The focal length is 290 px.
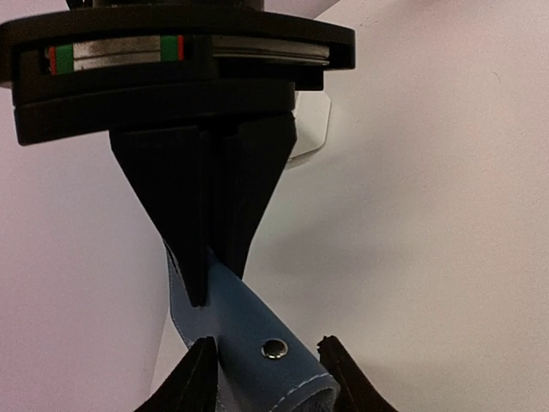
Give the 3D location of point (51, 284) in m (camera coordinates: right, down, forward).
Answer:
(-0.375, 0.145, 0.401)

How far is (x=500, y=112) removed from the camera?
179 millimetres

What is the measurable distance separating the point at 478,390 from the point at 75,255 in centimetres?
57.3

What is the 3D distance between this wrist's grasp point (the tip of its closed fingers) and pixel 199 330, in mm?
26

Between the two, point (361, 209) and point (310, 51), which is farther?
point (361, 209)

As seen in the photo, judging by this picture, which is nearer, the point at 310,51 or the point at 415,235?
the point at 310,51

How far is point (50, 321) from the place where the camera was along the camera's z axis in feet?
1.25

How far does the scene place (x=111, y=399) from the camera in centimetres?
40.7

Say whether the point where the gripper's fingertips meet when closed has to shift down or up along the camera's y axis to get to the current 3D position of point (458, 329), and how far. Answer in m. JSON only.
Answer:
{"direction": "down", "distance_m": 0.032}

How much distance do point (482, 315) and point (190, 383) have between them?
0.18m

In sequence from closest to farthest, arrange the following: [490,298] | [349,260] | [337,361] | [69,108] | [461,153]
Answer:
[69,108] → [337,361] → [490,298] → [461,153] → [349,260]

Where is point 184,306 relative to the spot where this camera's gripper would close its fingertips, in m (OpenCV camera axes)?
(-0.036, -0.007, 0.025)

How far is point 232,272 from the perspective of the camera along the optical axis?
10.3cm

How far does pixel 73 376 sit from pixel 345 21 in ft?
2.61

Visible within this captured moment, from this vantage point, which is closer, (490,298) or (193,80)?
(193,80)

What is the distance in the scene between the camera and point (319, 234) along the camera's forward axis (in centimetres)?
29.5

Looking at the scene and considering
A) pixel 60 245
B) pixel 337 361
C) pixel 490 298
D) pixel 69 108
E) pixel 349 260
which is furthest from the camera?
pixel 60 245

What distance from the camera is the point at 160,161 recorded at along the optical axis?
0.211ft

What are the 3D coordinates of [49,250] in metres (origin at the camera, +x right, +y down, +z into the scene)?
(-0.382, 0.087, 0.413)

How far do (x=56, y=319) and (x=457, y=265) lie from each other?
569mm

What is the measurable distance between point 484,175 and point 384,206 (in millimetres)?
93

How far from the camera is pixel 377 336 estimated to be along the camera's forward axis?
0.646 feet

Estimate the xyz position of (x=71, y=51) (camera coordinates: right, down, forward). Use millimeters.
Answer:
(-39, -30, 44)

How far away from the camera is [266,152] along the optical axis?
0.08 metres

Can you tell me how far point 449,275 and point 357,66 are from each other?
0.30 m

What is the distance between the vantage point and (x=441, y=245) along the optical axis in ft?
0.62

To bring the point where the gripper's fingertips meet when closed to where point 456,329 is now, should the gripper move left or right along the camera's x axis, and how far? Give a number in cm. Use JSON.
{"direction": "right", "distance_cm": 12.6}
